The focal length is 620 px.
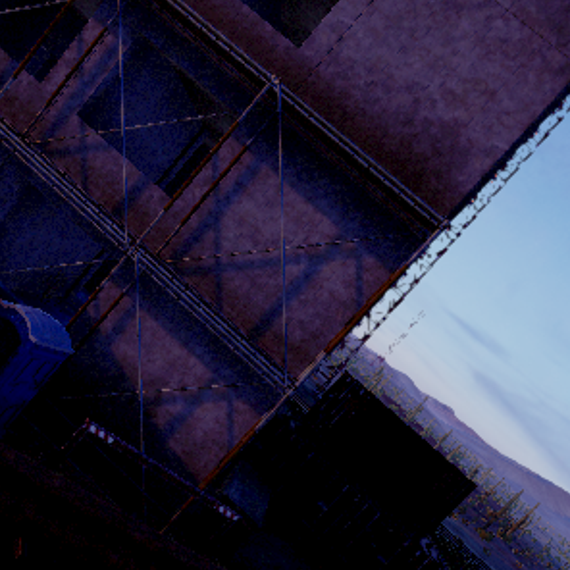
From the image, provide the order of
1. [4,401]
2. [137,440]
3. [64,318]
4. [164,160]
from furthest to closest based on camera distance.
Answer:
[164,160] > [64,318] > [137,440] > [4,401]

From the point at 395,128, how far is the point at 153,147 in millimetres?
8724

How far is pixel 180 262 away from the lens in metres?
13.2

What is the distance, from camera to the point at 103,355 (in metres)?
13.1

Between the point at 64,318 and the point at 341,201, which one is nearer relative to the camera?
the point at 341,201

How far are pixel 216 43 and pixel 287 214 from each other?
3.60 meters

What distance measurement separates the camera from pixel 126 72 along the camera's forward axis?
15.0 metres

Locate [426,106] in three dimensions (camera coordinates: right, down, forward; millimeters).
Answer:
(2711, -3459, 13323)

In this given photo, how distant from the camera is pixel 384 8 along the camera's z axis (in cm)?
1352

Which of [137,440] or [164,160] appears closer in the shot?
[137,440]

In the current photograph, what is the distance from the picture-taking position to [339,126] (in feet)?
43.8

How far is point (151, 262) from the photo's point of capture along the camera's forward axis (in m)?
11.6

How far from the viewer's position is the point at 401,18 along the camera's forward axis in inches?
531

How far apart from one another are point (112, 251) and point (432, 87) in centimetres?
734

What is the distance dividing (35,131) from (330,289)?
7.38 metres

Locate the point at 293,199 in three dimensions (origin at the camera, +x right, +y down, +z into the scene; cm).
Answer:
(10, -171, 1327)

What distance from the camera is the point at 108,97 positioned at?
15107 mm

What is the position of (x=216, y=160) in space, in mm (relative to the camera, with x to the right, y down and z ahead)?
(-1527, -2570, 13398)

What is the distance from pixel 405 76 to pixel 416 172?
1.94 m

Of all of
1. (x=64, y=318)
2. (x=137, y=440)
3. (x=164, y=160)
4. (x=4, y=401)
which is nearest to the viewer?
(x=4, y=401)

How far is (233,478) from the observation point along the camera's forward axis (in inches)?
644

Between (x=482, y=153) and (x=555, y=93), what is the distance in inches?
66.8
